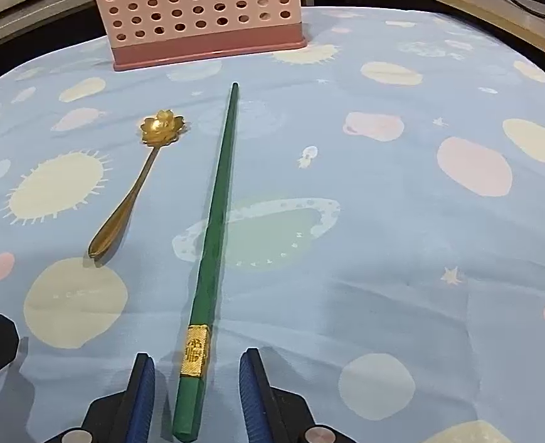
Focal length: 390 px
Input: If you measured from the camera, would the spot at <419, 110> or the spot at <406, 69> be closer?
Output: the spot at <419, 110>
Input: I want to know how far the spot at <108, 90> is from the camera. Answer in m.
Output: about 0.295 meters
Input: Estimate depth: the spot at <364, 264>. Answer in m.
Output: about 0.151 meters
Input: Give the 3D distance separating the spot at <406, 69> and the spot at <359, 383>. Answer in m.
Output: about 0.262 meters
